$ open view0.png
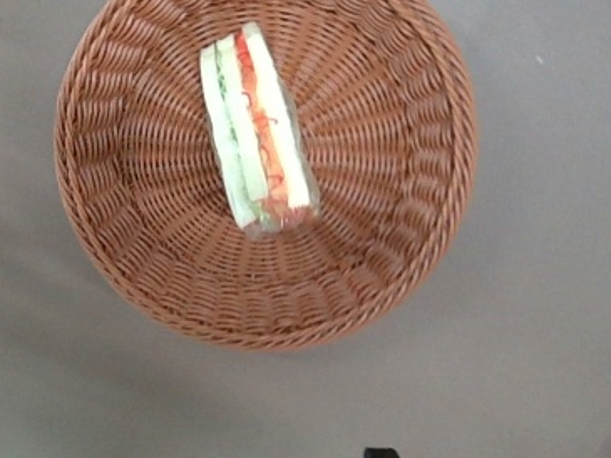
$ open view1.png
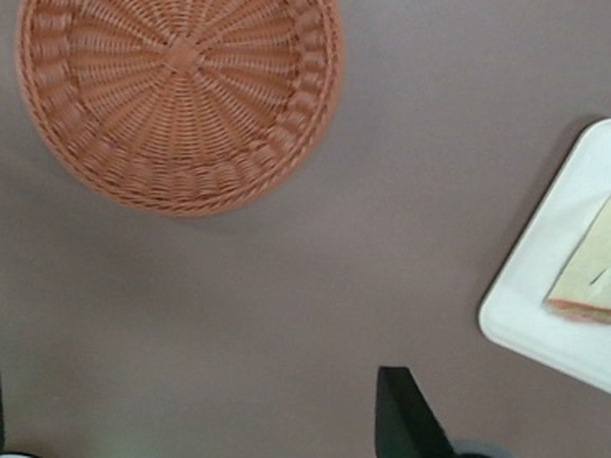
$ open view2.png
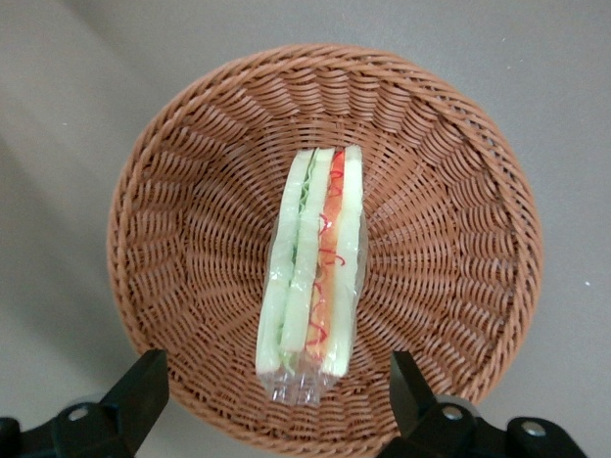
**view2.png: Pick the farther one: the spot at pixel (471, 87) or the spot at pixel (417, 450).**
The spot at pixel (471, 87).

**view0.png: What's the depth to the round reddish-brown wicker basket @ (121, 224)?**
Approx. 49.1 cm.

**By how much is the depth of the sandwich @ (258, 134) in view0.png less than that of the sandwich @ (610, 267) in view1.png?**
25.3 cm.

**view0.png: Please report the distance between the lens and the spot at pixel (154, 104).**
Approx. 48.3 cm.

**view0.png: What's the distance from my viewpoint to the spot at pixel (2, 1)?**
Approx. 46.7 cm.

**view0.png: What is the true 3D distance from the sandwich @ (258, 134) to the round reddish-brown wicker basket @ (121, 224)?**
Approx. 15.1 cm.

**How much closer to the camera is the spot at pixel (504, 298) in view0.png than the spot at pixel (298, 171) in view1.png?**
10.4 cm.

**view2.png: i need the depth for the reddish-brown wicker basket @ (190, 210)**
Approx. 30.1 cm.

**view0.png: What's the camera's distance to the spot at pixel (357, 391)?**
Approx. 56.7 cm.

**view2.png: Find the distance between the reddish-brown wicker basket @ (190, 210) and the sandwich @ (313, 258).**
Approx. 13.6 cm.

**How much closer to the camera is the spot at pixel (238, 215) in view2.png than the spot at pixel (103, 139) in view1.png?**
30.2 cm.

